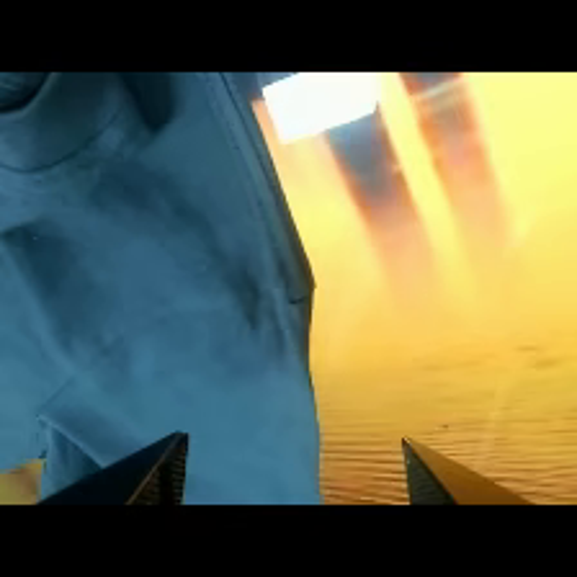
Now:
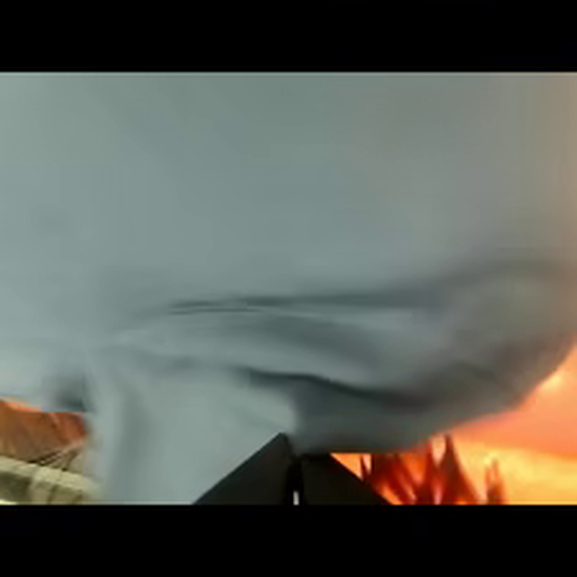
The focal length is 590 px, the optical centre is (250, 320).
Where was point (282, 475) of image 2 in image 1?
on the gripper
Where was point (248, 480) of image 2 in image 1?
on the gripper
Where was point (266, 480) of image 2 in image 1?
on the gripper
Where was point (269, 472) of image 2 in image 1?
on the gripper
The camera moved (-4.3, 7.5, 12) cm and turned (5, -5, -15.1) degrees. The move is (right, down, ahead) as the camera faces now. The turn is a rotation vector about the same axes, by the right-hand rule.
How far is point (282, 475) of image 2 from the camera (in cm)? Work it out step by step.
Match in image 1: it moves with the camera, so can't triangulate
Estimated depth ≈ 13.3 cm
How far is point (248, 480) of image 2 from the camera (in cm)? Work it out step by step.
Match in image 1: it moves with the camera, so can't triangulate
Estimated depth ≈ 12.6 cm
